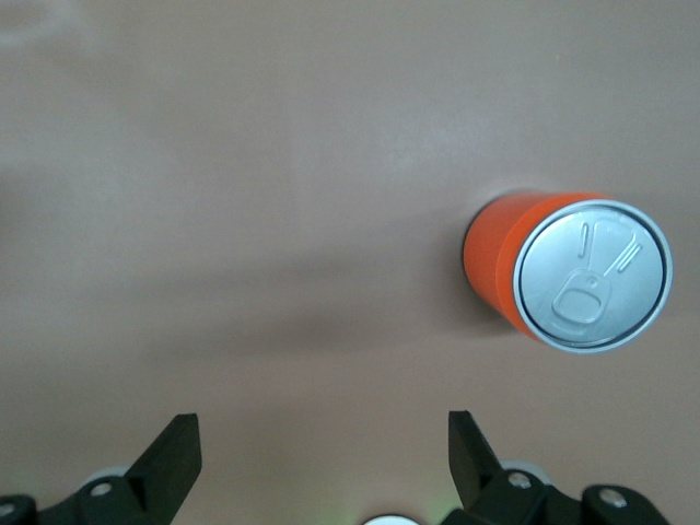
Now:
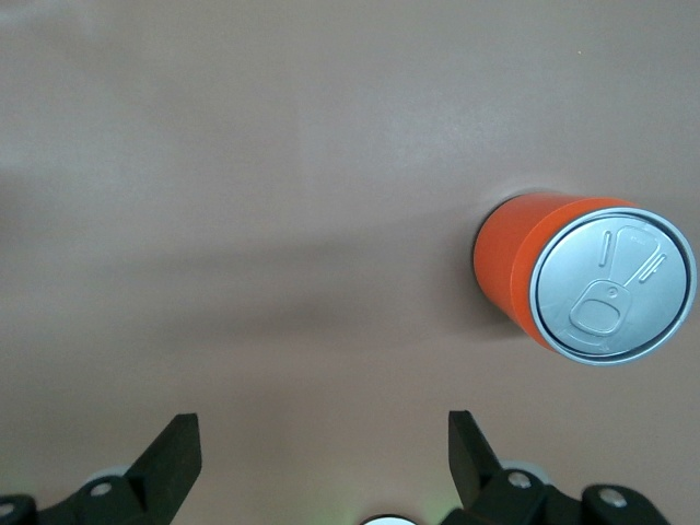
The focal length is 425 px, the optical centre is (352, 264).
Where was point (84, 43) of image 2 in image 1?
[86, 61]
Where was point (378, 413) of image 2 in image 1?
[376, 413]
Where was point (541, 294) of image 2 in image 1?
[525, 286]
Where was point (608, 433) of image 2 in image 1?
[602, 427]
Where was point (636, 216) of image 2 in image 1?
[611, 208]
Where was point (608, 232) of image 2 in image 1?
[585, 224]
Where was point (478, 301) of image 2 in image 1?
[469, 299]
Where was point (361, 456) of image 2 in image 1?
[360, 456]
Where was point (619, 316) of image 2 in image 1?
[600, 305]
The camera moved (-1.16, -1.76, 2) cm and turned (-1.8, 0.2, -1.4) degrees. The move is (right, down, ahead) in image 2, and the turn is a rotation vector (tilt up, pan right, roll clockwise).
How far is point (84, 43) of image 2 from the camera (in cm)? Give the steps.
Match in image 1: (86, 61)
Lens distortion: small
Without the rotation = (86, 61) rotated by (1.8, -0.2, 1.4) degrees = (85, 37)
Shift in y = 37 - 43 = -6 px, too small to triangulate
Estimated depth ~ 58.5 cm
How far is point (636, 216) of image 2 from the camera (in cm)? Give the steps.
Match in image 1: (611, 208)
Lens distortion: small
Without the rotation = (611, 208) rotated by (1.8, -0.2, 1.4) degrees = (612, 201)
Shift in x = 612 - 636 = -24 px
Pixels from centre = 612 - 352 = 260 px
Depth = (focal length * move right - pixels from centre * move ahead) / shift = (425 * (-1.16) - 260 * 2) / (-24) = (-493 - 520) / (-24) = -1013 / (-24) = 42.2 cm
